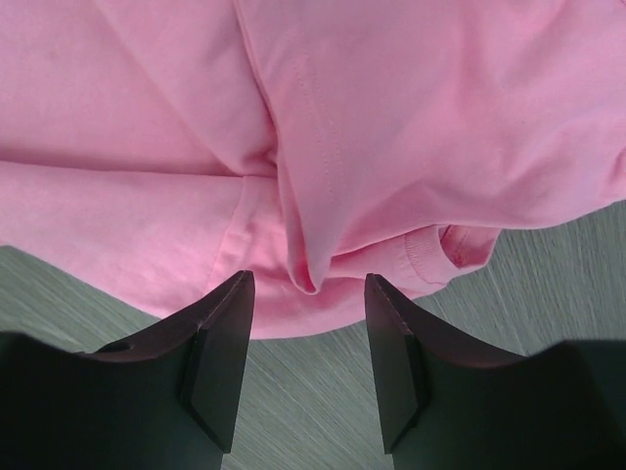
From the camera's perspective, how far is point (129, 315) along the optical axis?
0.21 m

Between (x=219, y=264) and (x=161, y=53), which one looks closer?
(x=161, y=53)

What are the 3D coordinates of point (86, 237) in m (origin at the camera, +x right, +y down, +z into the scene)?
(-0.102, 0.001, 0.169)

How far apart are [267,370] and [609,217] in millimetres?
239

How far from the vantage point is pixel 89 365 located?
0.143ft

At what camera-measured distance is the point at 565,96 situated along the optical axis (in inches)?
6.63

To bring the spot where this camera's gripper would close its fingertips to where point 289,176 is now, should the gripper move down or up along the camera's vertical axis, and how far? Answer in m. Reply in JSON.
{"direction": "up", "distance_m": 0.043}

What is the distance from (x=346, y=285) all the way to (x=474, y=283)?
0.342 feet

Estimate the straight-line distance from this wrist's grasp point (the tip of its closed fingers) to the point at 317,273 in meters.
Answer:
0.02

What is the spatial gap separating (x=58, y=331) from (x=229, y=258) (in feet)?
0.35

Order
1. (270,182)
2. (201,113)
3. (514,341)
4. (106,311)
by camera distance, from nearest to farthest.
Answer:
(201,113)
(270,182)
(106,311)
(514,341)

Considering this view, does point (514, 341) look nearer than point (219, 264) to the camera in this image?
No

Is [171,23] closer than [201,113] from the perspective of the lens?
Yes

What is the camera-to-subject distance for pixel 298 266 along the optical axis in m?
0.17

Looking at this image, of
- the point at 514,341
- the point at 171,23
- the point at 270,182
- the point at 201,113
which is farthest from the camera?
the point at 514,341

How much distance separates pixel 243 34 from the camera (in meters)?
0.14

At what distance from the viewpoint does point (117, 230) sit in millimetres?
172

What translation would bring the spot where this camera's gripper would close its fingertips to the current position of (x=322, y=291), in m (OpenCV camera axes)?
(0.007, 0.010, 0.041)

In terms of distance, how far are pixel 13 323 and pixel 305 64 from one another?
0.20 metres

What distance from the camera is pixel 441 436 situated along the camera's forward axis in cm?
6.5

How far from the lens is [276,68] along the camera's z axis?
0.508 ft

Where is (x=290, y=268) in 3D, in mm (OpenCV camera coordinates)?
(-10, 15, 168)

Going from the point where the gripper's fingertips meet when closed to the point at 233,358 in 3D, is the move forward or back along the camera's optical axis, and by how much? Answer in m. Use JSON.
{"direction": "back", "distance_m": 0.037}

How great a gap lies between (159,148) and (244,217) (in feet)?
0.16

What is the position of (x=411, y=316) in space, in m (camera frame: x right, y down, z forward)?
(0.025, 0.021, 0.097)

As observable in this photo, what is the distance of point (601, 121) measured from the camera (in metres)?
0.17

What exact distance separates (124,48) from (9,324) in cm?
15.6
